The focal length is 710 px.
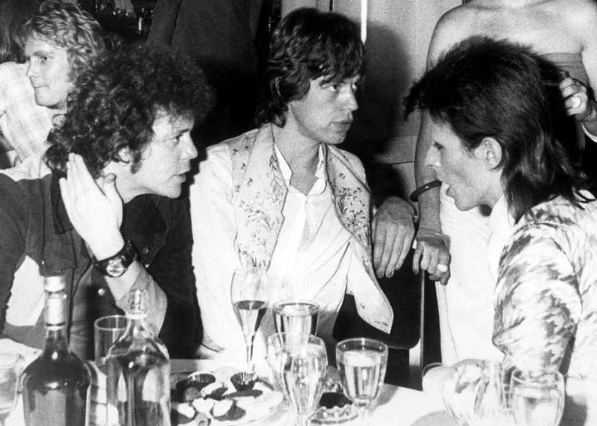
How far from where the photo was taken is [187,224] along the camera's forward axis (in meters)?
1.74

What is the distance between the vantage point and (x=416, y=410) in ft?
3.52

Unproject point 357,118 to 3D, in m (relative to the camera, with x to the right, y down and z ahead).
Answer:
(0.30, -0.48, 3.58)

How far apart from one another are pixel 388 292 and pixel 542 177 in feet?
2.45

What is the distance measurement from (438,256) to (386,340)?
1.02 ft

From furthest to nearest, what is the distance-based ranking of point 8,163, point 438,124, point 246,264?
point 8,163
point 246,264
point 438,124

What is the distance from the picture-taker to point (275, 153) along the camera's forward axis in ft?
6.51

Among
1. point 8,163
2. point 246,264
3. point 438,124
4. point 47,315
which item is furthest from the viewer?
point 8,163

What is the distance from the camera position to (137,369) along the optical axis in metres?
0.93

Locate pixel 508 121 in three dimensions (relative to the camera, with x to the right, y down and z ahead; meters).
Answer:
(0.41, -0.18, 1.37)

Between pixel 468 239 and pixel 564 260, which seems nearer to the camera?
pixel 564 260

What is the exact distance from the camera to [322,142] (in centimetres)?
203

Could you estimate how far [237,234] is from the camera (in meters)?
1.92

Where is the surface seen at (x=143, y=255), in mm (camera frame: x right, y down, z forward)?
(-354, 97, 1623)

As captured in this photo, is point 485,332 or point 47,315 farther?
point 485,332

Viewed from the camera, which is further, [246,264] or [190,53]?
[190,53]

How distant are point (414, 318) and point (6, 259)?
111 centimetres

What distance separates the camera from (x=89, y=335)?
5.00 feet

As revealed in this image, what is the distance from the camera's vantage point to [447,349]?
82.8 inches

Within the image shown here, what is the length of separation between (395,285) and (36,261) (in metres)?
0.96

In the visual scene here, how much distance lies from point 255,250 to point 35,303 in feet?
2.06

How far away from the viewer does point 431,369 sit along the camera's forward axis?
1.10m

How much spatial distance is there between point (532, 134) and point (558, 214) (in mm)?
210
